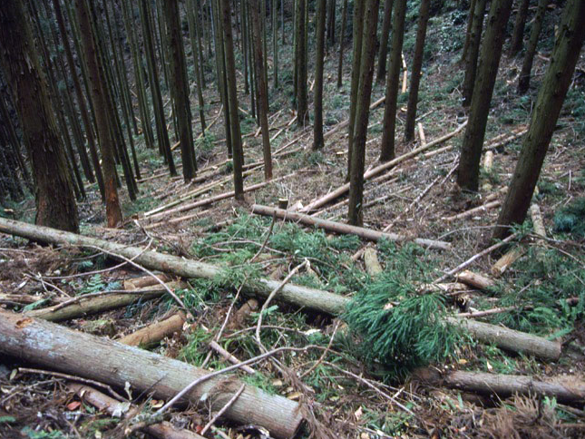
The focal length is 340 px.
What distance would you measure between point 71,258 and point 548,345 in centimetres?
514

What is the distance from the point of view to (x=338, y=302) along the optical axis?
365 cm

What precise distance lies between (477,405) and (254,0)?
27.8ft

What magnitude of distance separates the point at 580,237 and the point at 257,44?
7.60 metres

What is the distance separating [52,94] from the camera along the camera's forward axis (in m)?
11.5

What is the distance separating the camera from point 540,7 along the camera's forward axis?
31.5ft

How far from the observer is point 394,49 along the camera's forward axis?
26.5ft

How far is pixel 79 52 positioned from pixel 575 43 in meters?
11.5

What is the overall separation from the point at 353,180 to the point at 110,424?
4.64 meters

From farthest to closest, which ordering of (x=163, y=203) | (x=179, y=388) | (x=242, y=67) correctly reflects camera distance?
1. (x=242, y=67)
2. (x=163, y=203)
3. (x=179, y=388)

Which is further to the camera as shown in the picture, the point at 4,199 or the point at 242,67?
the point at 242,67

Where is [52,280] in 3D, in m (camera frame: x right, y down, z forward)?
(-2.72, 0.69, 3.76)

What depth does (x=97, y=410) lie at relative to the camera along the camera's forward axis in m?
2.24

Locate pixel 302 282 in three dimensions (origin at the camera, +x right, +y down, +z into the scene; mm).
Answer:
(119, 780, 4196)

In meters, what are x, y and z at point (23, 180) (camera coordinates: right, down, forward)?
(-10.08, -1.48, 12.43)

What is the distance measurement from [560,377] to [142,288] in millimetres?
3912

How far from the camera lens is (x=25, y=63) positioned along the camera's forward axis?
4320 mm

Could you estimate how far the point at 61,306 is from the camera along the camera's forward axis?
10.1 feet

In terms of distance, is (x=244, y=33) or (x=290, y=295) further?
(x=244, y=33)

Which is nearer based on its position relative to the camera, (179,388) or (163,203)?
(179,388)

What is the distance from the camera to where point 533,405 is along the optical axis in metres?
2.58

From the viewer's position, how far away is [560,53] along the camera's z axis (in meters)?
3.97

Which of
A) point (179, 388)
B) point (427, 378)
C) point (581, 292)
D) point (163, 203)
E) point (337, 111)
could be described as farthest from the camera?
point (337, 111)
